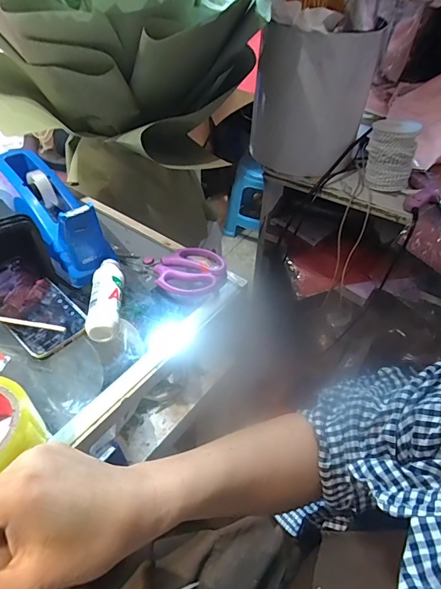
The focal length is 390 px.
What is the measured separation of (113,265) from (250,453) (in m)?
0.309

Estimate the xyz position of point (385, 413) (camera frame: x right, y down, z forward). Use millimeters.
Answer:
(129, 93, 297)

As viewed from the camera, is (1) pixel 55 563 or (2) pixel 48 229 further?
(2) pixel 48 229

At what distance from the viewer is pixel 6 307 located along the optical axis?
0.460m

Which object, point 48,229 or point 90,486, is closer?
point 90,486

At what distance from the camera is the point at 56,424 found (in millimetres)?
447

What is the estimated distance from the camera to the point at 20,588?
0.190 m

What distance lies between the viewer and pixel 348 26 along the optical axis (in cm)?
64.9

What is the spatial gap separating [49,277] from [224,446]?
1.061ft

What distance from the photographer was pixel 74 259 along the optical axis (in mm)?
507

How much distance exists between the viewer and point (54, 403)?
0.453 m

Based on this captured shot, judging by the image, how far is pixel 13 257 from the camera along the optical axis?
1.658 feet

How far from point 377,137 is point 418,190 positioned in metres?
0.133

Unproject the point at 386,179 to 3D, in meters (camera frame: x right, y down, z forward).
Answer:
(0.332, -0.229, 0.767)

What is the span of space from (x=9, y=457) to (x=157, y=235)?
0.370 m

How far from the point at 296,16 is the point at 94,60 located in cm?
34.9

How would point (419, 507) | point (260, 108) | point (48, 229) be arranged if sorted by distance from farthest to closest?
point (260, 108) > point (48, 229) > point (419, 507)

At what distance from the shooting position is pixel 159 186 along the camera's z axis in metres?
0.780

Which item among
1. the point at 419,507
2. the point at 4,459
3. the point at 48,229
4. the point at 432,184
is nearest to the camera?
the point at 419,507

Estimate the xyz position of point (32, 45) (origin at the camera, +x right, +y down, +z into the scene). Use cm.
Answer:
(-24.2, -32.1, 51.6)

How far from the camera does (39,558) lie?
196 millimetres

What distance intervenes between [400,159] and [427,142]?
0.162 meters

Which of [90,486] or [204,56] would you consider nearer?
[90,486]
